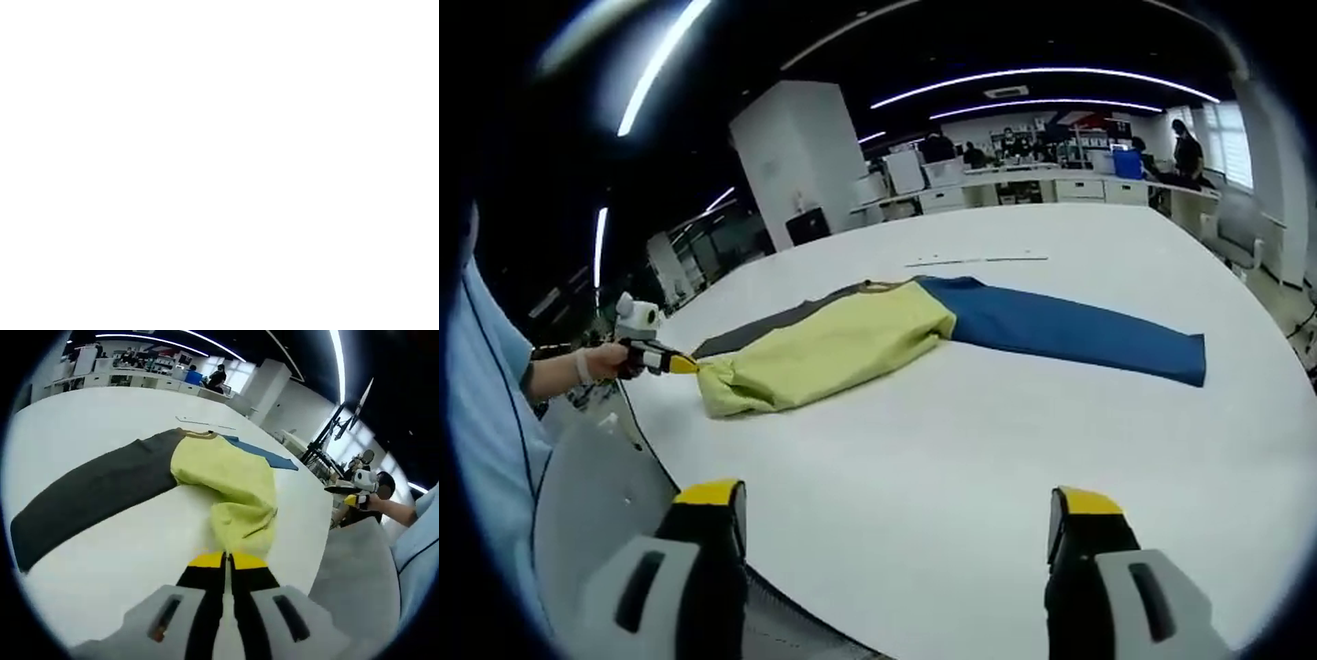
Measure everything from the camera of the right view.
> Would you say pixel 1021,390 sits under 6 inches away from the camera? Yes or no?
No.
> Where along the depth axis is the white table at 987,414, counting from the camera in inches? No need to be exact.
That's 9 inches.
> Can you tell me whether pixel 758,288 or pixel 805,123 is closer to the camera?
The closer one is pixel 758,288.
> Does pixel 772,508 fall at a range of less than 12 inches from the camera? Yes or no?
Yes.
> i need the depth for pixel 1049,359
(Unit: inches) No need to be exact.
10 inches or so.
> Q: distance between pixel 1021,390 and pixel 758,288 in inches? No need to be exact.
Straight line: 37 inches.
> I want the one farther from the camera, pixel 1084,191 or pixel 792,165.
Pixel 792,165 is more distant.
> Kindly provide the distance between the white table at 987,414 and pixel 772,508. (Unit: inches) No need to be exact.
Approximately 8 inches.
